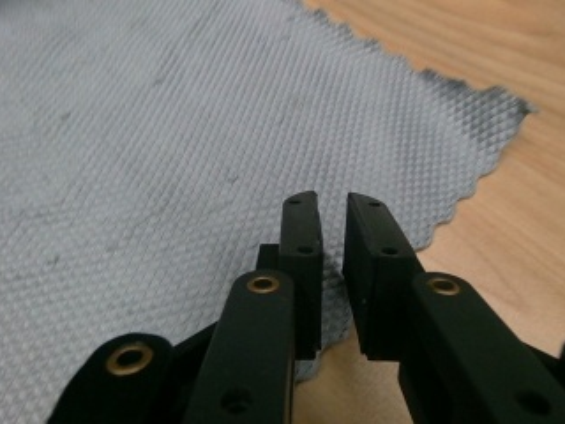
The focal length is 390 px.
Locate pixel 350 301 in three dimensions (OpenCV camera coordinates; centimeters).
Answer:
(1.6, 2.1, 8.9)

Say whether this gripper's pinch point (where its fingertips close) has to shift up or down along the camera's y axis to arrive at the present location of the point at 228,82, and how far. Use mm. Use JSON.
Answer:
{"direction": "up", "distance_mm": 59}

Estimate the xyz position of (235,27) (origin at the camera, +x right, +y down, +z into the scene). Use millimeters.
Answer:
(-21, -83, 173)

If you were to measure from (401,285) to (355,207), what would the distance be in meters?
0.02

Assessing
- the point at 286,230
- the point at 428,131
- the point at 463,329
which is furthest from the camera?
the point at 428,131

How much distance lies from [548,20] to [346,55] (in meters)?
0.10

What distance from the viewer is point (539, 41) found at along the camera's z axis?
0.17 metres

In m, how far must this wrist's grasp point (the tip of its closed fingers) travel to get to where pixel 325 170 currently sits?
0.03

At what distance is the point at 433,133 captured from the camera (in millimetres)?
141

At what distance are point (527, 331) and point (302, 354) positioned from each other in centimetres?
7.3

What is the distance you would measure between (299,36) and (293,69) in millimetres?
22

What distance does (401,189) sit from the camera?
0.423 feet

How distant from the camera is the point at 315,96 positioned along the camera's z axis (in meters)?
0.15

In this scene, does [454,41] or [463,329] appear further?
[454,41]

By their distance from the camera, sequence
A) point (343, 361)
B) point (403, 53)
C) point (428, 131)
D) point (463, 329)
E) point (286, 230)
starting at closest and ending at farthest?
point (463, 329) → point (286, 230) → point (343, 361) → point (428, 131) → point (403, 53)

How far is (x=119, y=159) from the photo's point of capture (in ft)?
0.45

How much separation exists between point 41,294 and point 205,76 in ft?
0.33

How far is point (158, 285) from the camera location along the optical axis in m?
0.10

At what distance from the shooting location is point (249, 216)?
0.11 metres

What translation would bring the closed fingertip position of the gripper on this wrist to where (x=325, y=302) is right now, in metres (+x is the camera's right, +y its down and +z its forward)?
(-0.003, 0.017, -0.014)

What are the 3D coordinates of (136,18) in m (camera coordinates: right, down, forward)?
(-0.066, -0.088, 0.176)

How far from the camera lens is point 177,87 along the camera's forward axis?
155 mm

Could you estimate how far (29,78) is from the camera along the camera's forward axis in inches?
6.21

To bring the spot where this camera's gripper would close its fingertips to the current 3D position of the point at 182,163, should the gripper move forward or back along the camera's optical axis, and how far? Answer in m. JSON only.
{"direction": "forward", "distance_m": 0.024}

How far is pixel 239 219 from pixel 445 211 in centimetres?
6.8

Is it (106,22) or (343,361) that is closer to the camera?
(343,361)

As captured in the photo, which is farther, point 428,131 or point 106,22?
point 106,22
